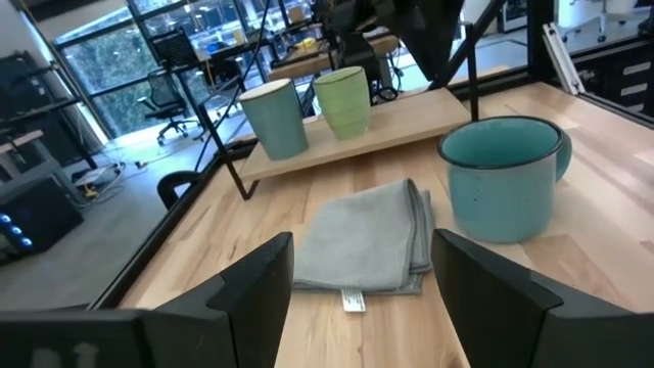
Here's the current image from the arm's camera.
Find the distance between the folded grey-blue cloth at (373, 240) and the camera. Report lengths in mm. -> Estimated at 374 mm.
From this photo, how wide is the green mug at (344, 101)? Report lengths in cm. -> About 8.2 cm across.
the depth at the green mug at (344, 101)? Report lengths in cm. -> 53.7 cm.
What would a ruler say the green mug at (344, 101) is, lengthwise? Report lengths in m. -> Maybe 0.120 m.
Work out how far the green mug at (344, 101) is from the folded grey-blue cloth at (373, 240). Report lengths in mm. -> Estimated: 258 mm.
